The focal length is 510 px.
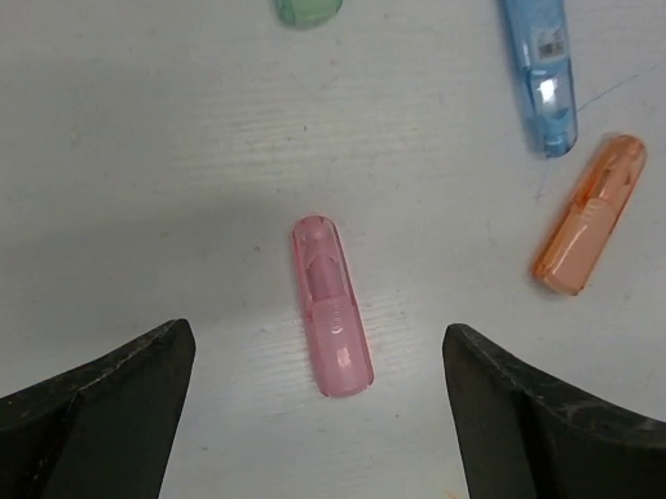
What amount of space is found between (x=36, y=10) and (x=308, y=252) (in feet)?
0.483

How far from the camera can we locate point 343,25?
0.756ft

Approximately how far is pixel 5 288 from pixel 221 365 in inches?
3.86

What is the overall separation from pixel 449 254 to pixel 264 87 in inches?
4.60

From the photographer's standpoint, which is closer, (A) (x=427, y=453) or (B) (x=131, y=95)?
(B) (x=131, y=95)

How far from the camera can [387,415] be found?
254 millimetres

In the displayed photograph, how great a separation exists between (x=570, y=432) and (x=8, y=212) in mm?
226

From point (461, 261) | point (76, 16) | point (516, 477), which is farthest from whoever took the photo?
point (461, 261)

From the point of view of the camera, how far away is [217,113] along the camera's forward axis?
22.5 cm

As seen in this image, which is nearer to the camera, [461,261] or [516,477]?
[516,477]

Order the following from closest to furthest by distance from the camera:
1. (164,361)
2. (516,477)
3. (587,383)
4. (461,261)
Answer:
(516,477), (164,361), (461,261), (587,383)

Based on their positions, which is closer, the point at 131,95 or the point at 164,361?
the point at 164,361

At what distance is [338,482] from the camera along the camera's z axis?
253mm

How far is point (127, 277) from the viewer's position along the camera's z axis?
8.84 inches

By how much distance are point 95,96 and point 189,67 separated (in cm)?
4.1

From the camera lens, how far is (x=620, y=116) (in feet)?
0.852

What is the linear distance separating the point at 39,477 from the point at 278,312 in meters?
0.167

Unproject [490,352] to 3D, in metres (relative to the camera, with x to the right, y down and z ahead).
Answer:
(0.036, 0.023, 0.114)

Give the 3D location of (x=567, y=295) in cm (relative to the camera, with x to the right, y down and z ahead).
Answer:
(12.3, 2.4, 26.5)

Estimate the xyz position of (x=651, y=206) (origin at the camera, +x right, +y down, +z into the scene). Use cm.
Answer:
(16.9, -2.3, 26.9)

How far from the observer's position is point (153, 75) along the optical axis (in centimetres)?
21.8

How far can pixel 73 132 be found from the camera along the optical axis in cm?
21.5

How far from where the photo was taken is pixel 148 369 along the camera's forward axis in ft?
0.375
